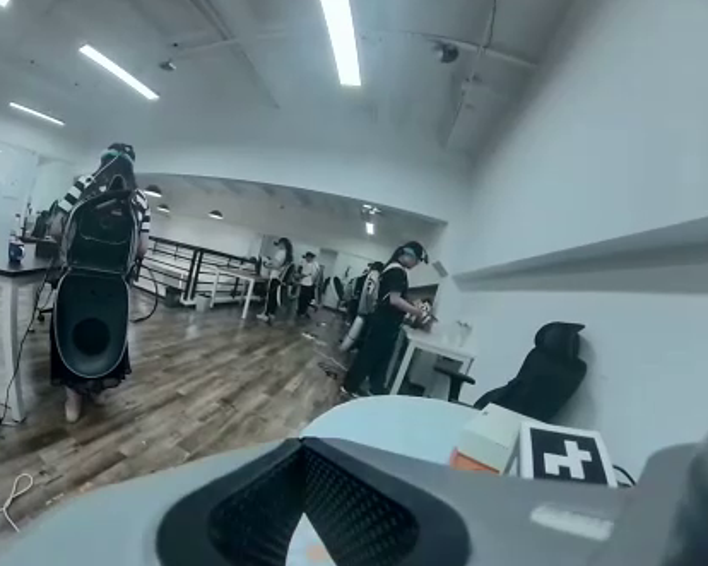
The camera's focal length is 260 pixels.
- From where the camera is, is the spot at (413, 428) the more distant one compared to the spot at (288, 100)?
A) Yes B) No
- B)
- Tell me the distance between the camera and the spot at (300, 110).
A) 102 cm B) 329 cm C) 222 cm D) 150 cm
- B)
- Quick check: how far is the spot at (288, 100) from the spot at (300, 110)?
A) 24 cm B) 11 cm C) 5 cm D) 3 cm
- A)
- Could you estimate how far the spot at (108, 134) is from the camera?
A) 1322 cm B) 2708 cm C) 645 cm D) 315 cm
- D)
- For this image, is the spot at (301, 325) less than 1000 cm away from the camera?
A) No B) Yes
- B)
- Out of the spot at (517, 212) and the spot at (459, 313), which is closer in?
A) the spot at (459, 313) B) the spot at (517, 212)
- B)
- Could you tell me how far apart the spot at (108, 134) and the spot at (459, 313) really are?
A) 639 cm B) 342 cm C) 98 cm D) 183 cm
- A)
